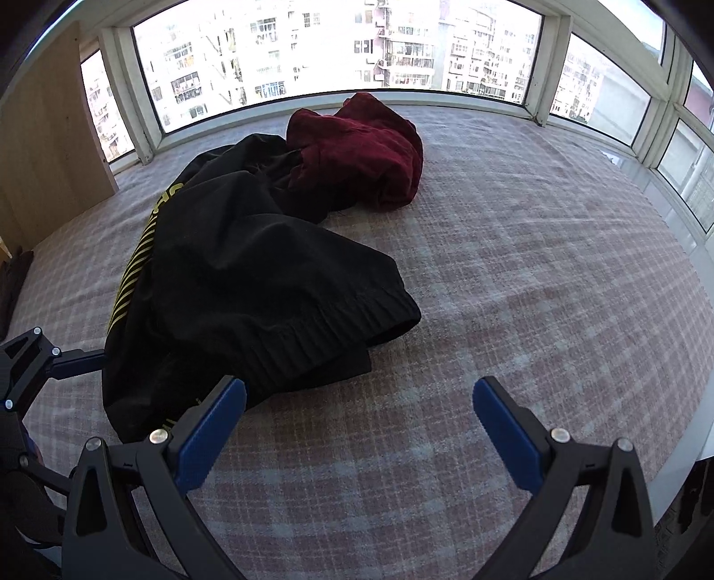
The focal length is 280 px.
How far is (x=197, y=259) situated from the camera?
12.4 cm

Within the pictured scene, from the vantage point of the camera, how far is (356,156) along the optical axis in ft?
0.642

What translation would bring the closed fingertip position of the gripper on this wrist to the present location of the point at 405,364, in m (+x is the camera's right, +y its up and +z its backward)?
(0.028, -0.005, -0.031)

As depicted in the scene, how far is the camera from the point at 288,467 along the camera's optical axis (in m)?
0.128

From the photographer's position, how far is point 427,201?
0.776 feet

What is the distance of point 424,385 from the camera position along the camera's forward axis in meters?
0.153

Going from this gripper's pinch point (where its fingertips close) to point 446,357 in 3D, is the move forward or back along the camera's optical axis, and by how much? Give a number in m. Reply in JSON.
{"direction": "forward", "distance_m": 0.032}

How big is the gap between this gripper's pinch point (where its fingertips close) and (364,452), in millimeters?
50

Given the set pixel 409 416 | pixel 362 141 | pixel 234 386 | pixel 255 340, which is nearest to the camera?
pixel 234 386

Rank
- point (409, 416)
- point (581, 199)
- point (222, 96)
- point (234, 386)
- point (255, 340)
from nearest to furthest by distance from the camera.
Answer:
point (234, 386) < point (255, 340) < point (409, 416) < point (581, 199) < point (222, 96)

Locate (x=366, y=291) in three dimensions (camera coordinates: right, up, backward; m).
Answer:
(0.004, 0.002, -0.136)

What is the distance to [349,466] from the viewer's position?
130 mm

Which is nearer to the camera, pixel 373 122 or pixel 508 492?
pixel 508 492

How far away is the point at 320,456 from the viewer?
132mm

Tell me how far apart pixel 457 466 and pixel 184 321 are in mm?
166

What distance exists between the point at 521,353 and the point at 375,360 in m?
0.101

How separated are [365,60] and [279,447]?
0.535 metres

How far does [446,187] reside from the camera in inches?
9.84

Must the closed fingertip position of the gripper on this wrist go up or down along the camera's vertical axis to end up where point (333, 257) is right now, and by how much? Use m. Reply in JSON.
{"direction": "up", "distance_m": 0.056}

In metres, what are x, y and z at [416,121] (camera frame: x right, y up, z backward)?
(0.088, 0.263, -0.345)

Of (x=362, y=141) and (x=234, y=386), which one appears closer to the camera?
(x=234, y=386)

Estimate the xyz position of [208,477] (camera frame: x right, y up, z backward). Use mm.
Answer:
(-91, -110, -121)

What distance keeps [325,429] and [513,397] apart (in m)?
0.116

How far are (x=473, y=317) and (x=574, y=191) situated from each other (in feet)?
0.923

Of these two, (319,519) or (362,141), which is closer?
(319,519)

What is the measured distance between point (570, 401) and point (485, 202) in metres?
0.195

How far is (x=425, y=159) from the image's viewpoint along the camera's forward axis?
27.8cm
